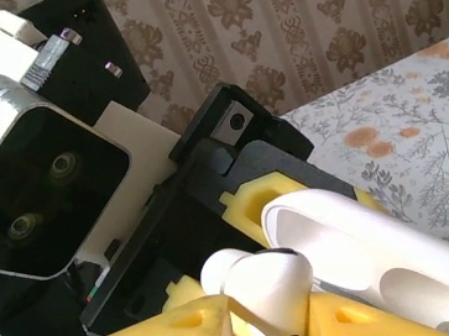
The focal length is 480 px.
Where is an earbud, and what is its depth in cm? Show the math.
Location: (269, 282)
Edge pixels: (243, 318), (292, 251)
Size in the image = sqrt((292 - 243)^2 + (318 - 251)^2) = 83 px
Physical size ≈ 1.5 cm
Depth = focal length * physical size / size in the image = 480 * 1.5 / 83 = 8.7 cm
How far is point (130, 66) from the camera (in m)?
0.221
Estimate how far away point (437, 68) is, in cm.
63.0
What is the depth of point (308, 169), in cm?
13.4
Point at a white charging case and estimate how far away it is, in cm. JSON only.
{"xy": [414, 276], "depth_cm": 9.2}
